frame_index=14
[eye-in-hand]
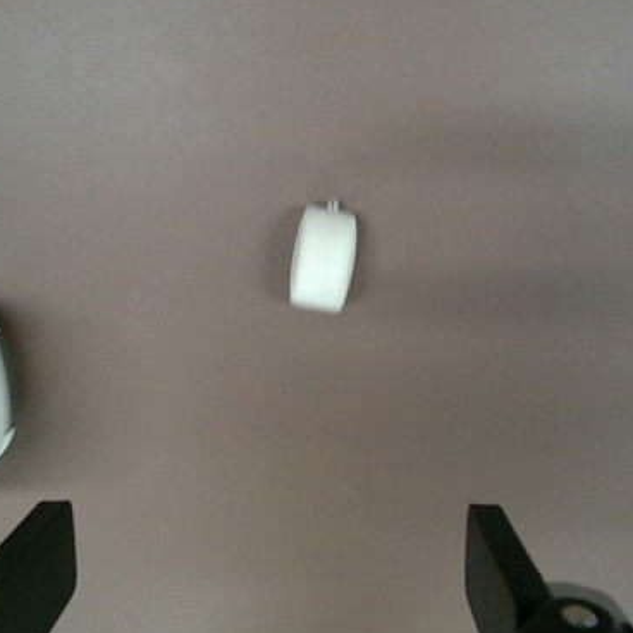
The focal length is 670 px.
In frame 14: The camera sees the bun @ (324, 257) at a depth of 408 mm.
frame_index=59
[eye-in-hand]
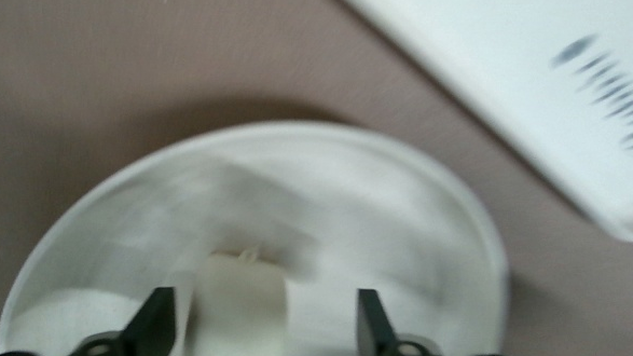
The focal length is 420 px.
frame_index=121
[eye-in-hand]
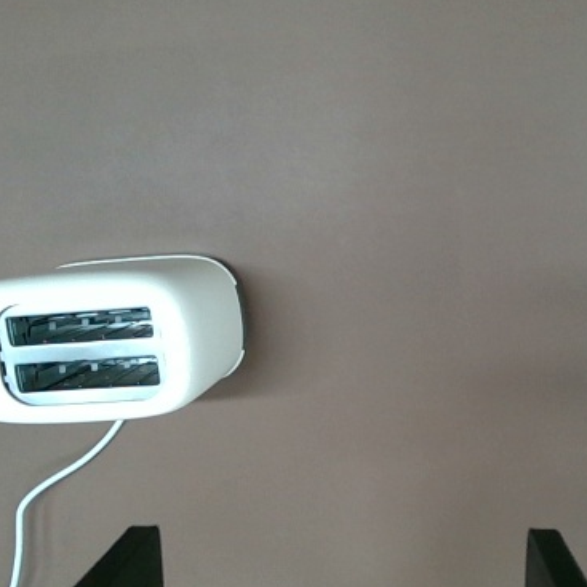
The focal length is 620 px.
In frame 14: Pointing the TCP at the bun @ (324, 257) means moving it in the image up.
